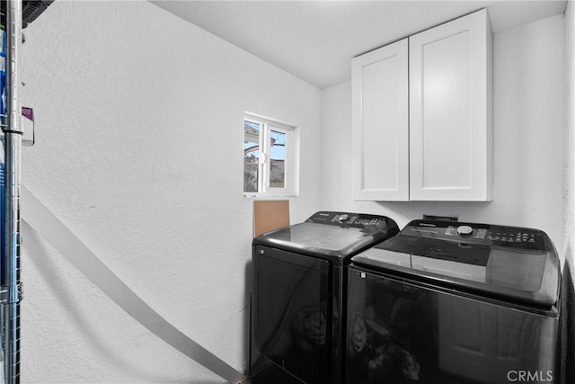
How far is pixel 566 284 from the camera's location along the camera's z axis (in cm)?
120

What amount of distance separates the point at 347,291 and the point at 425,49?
4.60 ft

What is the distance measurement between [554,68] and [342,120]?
1276 mm

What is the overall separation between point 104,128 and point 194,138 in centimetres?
43

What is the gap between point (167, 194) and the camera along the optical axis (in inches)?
55.1

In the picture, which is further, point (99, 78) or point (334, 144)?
point (334, 144)

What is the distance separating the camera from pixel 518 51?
149cm

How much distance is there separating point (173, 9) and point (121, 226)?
1140 millimetres

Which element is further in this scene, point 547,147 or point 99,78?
point 547,147

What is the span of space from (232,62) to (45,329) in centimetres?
163

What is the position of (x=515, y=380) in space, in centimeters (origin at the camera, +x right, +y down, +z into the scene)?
(66, 55, 77)

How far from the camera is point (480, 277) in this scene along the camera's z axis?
0.89 meters

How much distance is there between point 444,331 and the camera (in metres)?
0.88

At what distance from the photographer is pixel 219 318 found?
1613 mm

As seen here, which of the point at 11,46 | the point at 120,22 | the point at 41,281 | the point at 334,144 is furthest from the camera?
the point at 334,144

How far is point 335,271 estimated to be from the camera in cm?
122

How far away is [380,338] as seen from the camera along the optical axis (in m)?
1.03

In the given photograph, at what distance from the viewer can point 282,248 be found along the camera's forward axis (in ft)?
4.77

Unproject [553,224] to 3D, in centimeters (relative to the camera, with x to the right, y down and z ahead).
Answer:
(139, 17, 138)

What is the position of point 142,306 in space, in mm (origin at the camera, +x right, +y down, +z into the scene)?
(-663, 521, 1212)

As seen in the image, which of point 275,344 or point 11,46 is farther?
point 275,344

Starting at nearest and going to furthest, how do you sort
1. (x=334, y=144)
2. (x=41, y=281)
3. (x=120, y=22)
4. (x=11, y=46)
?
(x=11, y=46) < (x=41, y=281) < (x=120, y=22) < (x=334, y=144)

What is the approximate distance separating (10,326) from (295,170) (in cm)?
181
